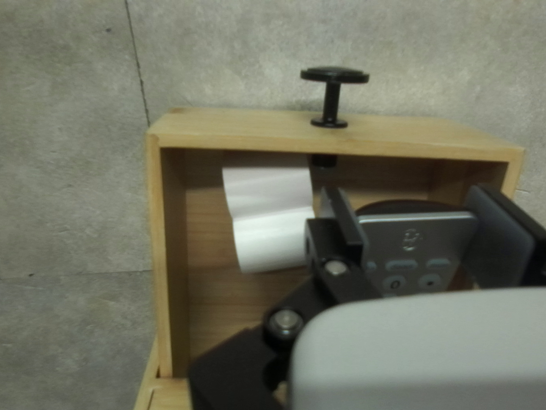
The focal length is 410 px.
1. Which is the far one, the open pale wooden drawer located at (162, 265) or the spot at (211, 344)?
spot at (211, 344)
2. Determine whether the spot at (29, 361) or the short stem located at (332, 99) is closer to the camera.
short stem located at (332, 99)
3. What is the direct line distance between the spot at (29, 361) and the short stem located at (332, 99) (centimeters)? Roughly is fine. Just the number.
30
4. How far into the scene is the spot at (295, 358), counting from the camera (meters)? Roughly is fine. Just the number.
0.08
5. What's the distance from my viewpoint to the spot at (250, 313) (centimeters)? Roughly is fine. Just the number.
27
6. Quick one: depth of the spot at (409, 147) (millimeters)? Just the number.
164
